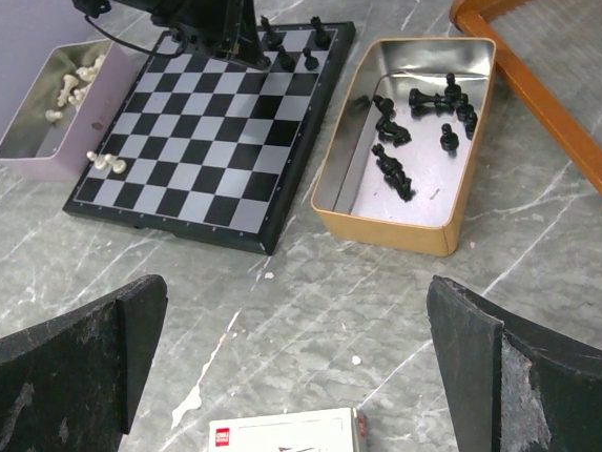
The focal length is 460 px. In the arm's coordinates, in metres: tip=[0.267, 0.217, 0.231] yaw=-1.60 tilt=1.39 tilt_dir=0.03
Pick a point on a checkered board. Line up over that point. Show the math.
Checkered board: at (213, 130)
Spot straight below the gripper: (402, 396)
Offset right in the picture ≈ -0.177 m
Offset up in the picture ≈ 0.284 m
Picture right, in the arm's axes = (cos(yaw), sin(yaw)) = (cos(-1.60), sin(-1.60)) = (-0.029, -1.000)
Picture up, in the arm's axes = (-sin(yaw), cos(yaw)) = (1.000, -0.029)
Move = offset right × picture right + offset up × picture up = -0.177 × (-0.029, -1.000) + 0.284 × (1.000, -0.029) = (0.289, 0.169) m
Goal = tip + move = (0.267, 0.217) + (0.289, 0.169) = (0.556, 0.386) m
Distance to move = √(0.289² + 0.169²) = 0.335 m
Lined up before the move (within 0.02 m)? 0.335 ≥ 0.02, so no
